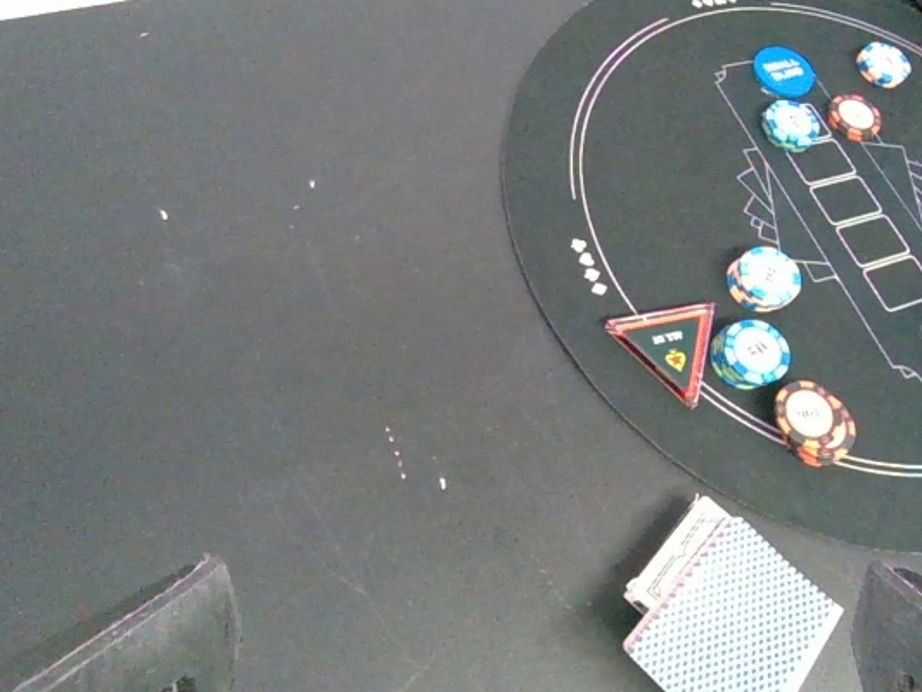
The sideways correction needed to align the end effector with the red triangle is 7.0 centimetres to the right.
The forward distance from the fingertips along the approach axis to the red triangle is 29.9 centimetres.
